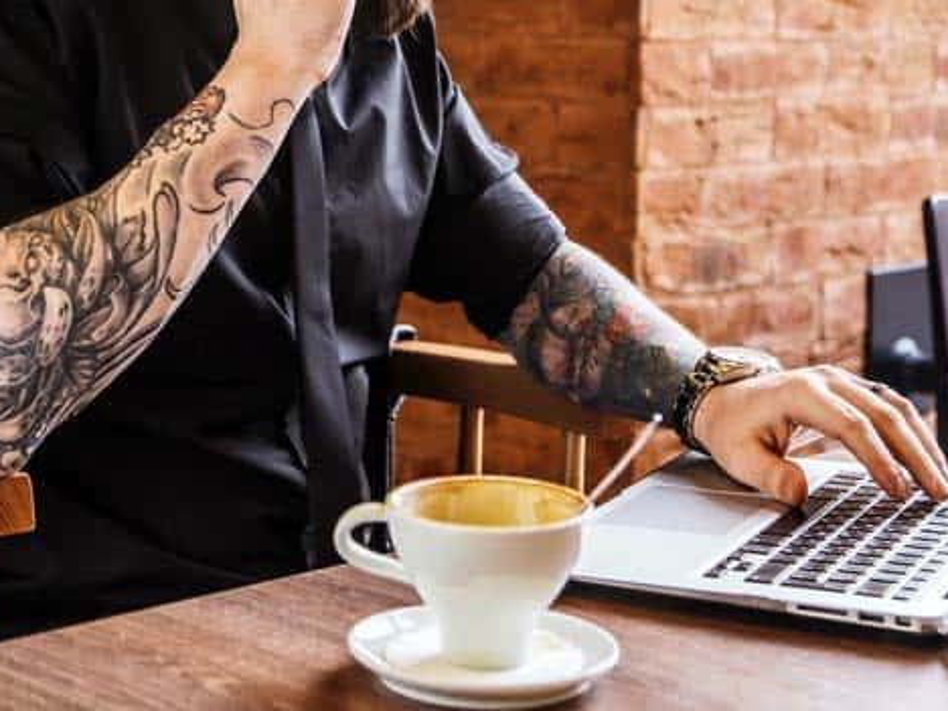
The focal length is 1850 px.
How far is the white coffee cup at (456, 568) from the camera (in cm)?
79.2
